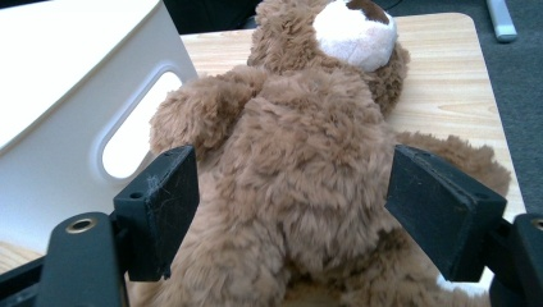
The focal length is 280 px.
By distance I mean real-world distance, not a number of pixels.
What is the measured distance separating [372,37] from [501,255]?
162mm

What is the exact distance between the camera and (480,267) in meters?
0.069

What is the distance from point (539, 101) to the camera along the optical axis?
952 mm

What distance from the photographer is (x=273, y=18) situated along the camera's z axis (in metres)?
0.219

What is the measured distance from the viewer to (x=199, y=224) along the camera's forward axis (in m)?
0.123

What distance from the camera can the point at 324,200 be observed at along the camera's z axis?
12.2cm

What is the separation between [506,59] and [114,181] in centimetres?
146.8

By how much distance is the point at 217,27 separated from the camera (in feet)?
5.085

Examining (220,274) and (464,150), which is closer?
(220,274)

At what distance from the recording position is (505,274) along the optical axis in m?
0.061

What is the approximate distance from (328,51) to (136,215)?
172mm

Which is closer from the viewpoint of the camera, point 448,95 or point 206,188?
point 206,188

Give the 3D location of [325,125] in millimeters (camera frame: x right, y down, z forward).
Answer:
(27, -14, 138)

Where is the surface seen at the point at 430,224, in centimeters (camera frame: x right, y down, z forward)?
(4.5, 2.0, 7.8)

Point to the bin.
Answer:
(71, 96)

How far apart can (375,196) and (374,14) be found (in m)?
0.133

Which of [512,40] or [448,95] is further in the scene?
[512,40]

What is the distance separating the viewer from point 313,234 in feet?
0.402
